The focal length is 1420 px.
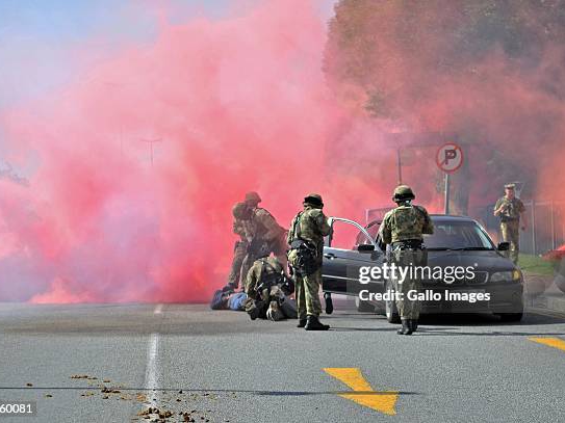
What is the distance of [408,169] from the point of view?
47574mm

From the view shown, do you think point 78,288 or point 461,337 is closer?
point 461,337

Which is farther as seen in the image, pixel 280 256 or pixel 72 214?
pixel 72 214

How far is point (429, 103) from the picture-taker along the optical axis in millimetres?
39762

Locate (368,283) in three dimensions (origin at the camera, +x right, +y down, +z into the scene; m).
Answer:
(1.10, 0.92, 18.10)

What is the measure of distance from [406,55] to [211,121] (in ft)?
31.8

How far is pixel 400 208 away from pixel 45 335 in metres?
4.25

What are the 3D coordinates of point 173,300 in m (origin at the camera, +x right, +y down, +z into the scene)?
(-1.88, 1.54, 24.43)

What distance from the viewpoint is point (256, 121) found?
3269 cm

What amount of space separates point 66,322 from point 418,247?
16.3 ft

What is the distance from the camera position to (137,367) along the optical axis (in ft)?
40.2

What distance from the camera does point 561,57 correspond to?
40.3 m

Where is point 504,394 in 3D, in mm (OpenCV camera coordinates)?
(1624, 1342, 10367)

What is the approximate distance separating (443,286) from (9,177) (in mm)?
14571

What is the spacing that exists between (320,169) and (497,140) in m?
9.42

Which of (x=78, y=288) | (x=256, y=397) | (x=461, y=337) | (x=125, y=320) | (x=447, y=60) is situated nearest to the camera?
(x=256, y=397)

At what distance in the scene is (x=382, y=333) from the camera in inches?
628

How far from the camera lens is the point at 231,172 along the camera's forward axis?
3093 centimetres

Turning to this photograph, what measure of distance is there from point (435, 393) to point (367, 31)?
31.3 meters

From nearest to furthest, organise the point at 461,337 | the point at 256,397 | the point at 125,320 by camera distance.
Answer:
1. the point at 256,397
2. the point at 461,337
3. the point at 125,320

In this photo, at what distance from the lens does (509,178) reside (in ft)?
158

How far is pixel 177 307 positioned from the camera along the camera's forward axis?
2184cm

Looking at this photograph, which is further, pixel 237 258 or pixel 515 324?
pixel 237 258
